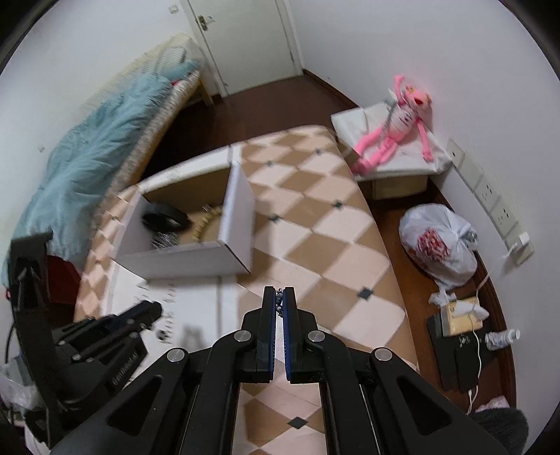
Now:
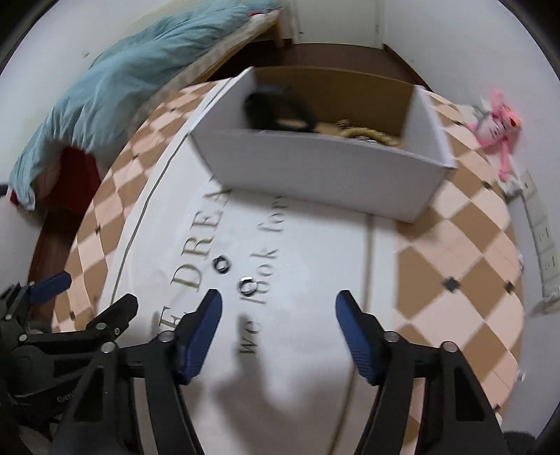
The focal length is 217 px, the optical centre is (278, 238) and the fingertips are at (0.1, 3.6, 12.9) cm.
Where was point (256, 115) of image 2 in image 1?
[152, 226]
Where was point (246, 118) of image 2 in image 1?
[147, 231]
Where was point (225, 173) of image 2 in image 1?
[141, 273]
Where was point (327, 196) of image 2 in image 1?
[189, 274]
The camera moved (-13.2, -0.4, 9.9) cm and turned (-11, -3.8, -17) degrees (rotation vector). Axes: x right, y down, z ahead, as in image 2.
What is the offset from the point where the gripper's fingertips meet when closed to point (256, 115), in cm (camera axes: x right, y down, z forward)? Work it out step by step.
In image 1: (152, 226)
Lens distortion: too large to triangulate
Depth ≈ 19.4 cm
Right of the camera ≈ -2.3 cm
Down from the camera ≈ -12.5 cm
Offset = (right, down, depth) − fingertips = (-2.3, -12.5, 19.4) − (0.1, 3.6, 12.9) = (-2.4, -16.1, 6.5) cm
Between the fingers? no
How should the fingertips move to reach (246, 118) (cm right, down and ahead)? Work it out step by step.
In image 1: (147, 231)
Lens distortion: too large to triangulate
Depth ≈ 19.9 cm
Right of the camera ≈ -3.3 cm
Down from the camera ≈ -12.4 cm
Offset = (right, down, depth) − fingertips = (-3.3, -12.4, 19.9) − (0.1, 3.6, 12.9) = (-3.4, -16.0, 7.0) cm
Between the fingers? no
